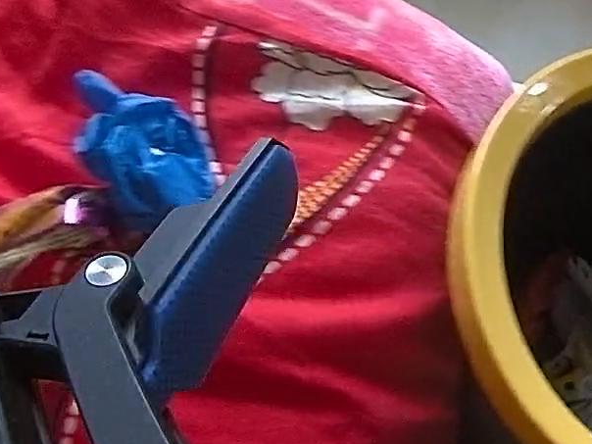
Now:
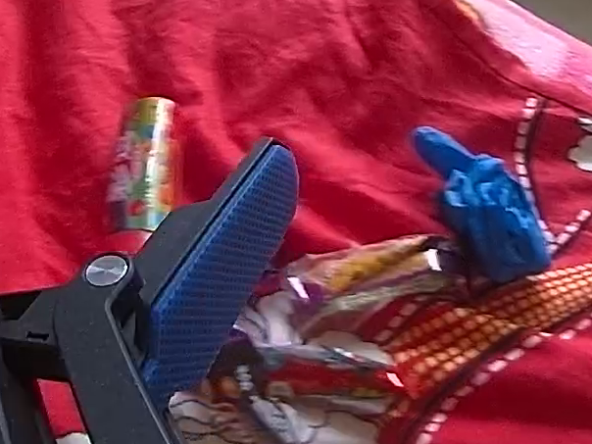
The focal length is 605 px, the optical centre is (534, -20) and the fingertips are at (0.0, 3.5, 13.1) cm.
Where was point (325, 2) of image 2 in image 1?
out of view
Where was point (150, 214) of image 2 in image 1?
out of view
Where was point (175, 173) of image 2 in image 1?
out of view
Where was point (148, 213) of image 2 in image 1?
out of view
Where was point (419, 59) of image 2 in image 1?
out of view
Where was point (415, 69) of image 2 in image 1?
[92, 10]
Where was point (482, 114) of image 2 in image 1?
[158, 49]
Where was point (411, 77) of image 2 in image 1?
[88, 20]
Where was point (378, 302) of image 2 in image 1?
[24, 259]
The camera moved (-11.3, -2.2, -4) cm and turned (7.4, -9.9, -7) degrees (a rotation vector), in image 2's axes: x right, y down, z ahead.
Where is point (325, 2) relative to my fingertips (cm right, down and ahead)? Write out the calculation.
In image 1: out of view, so can't triangulate
Depth: about 32.1 cm
Right of the camera: about -11.6 cm
Down from the camera: about 1.2 cm
From the fingertips = (right, down, depth) - fingertips = (-11.6, 1.2, 32.1) - (0.0, 3.5, 13.1) = (-11.6, -2.3, 19.0) cm
Is that point where the fingertips would close? no
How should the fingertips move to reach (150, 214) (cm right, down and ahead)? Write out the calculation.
In image 1: out of view, so can't triangulate
Depth: about 17.4 cm
Right of the camera: about -13.9 cm
Down from the camera: about 8.5 cm
From the fingertips = (right, down, depth) - fingertips = (-13.9, 8.5, 17.4) - (0.0, 3.5, 13.1) = (-13.9, 5.0, 4.3) cm
Is that point where the fingertips would close? no
